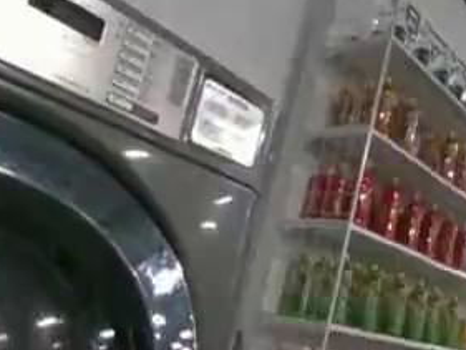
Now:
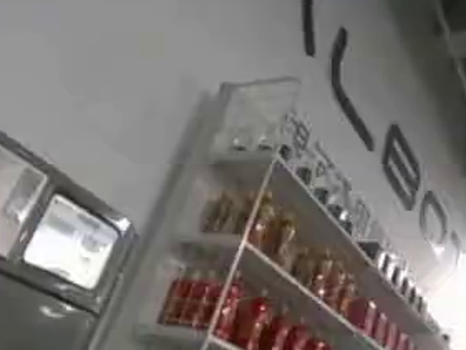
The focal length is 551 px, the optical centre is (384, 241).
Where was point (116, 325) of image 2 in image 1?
[267, 220]
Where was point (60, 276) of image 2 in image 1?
[223, 155]
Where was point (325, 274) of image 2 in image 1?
[453, 157]
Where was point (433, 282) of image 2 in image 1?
out of view
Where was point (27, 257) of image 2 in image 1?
[194, 139]
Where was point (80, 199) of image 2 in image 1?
[227, 82]
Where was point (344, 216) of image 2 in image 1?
[465, 96]
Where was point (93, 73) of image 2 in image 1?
out of view
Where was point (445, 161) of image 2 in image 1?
out of view
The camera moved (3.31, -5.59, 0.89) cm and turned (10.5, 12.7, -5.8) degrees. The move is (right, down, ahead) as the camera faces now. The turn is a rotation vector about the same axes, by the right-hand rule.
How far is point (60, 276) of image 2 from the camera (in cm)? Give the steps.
Same point in image 1: (223, 155)
Lens distortion: small
Without the rotation = (223, 155) rotated by (-10.5, -12.7, 5.8) degrees = (88, 230)
Shift in y = 230 - 276 = -46 px
Pixels from centre = 230 - 241 = -11 px
Depth = (focal length · move down - pixels from centre · move ahead) / shift = (551 · (-5.59) - (-11) · 0.89) / (-46) = (-3080.09 - (-9.79)) / (-46) = -3070.3 / (-46) = 66.7 cm
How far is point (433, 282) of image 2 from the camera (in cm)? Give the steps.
Same point in image 1: out of view, so can't triangulate
Depth ≈ 453.8 cm
